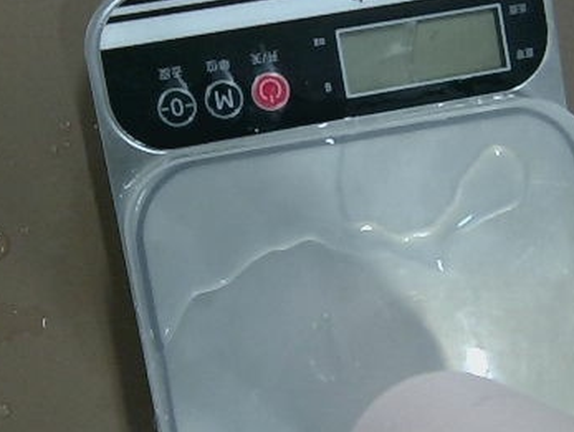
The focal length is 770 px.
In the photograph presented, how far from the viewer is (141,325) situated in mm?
226

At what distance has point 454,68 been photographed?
0.242 metres

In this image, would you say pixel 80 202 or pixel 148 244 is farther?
pixel 80 202

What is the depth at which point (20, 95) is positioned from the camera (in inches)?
9.74

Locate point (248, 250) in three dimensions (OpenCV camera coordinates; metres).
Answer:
(-0.011, 0.010, 0.225)

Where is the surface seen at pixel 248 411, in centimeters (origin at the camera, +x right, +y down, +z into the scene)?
(-1.1, 5.7, 23.0)

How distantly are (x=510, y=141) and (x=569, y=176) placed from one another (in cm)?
2.2

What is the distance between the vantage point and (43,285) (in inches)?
10.04

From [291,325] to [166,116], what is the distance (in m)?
0.073

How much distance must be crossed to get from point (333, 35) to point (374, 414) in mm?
113

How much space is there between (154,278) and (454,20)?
0.122 m

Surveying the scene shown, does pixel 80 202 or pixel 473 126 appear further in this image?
pixel 80 202

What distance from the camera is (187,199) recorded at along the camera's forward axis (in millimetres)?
221

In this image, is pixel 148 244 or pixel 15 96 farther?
pixel 15 96

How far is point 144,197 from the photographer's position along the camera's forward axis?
22.0 centimetres

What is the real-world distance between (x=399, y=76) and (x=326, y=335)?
83mm

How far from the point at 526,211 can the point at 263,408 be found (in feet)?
0.324

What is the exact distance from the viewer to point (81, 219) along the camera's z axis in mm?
254

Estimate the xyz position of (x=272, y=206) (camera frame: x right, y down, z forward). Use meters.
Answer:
(-0.004, -0.003, 0.224)

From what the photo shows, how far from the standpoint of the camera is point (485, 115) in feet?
0.753

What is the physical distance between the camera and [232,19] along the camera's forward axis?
23.1cm
